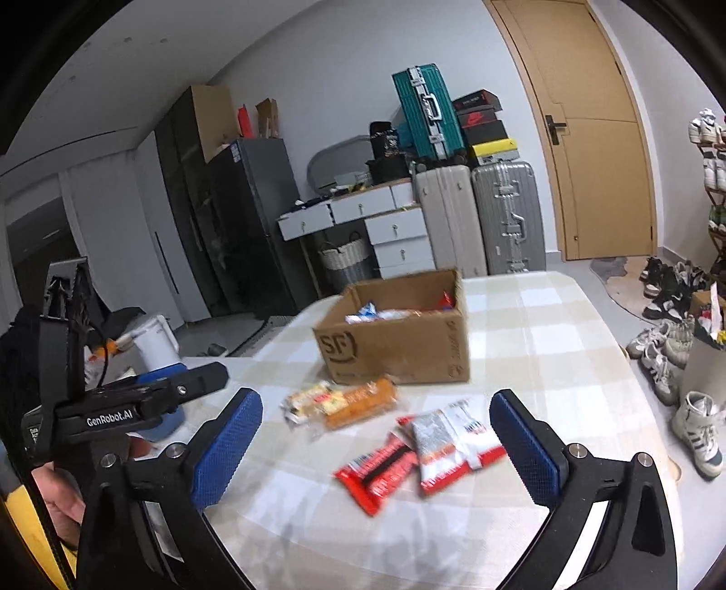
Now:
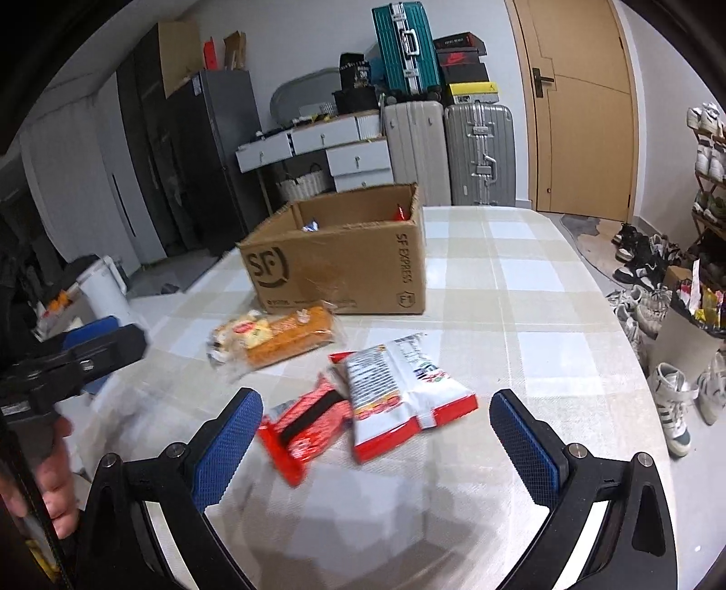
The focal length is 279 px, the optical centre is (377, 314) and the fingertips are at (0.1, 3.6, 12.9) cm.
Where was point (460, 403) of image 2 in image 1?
[498, 448]
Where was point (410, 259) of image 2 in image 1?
[458, 341]
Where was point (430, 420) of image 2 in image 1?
[477, 462]
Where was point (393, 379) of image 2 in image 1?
[449, 434]
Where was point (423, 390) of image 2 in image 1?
[472, 440]
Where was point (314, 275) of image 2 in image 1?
[379, 354]
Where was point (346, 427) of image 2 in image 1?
[414, 471]
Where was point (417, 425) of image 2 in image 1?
[467, 467]
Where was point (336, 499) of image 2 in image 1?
[406, 524]
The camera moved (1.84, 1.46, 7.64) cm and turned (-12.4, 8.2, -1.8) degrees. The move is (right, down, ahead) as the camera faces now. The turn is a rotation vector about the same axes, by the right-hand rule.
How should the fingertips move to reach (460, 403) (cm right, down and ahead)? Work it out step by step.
In image 1: (498, 448)
Lens distortion: too large to triangulate
Estimated depth ~ 18.5 cm
Right of the camera ~ 5.9 cm
Down from the camera ~ 6.3 cm
Offset = (right, down, depth) - fingertips = (5.9, 6.3, 18.5) - (0.1, 3.6, 12.9) = (5.8, 2.7, 5.6) cm
Would the fingertips close on that exact spot? no
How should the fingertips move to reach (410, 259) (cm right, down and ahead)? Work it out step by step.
In image 1: (458, 341)
Lens distortion: too large to triangulate
Estimated depth ~ 27.0 cm
Right of the camera = (x - centre x) * depth / focal length = (410 - 377) * 27.0 / 279 = 3.2 cm
Down from the camera = (y - centre y) * depth / focal length = (259 - 314) * 27.0 / 279 = -5.3 cm
Offset = (right, down, depth) - fingertips = (3.2, -5.3, 27.0) - (0.1, 3.6, 12.9) = (3.1, -8.9, 14.1) cm
Would the fingertips close on that exact spot? no
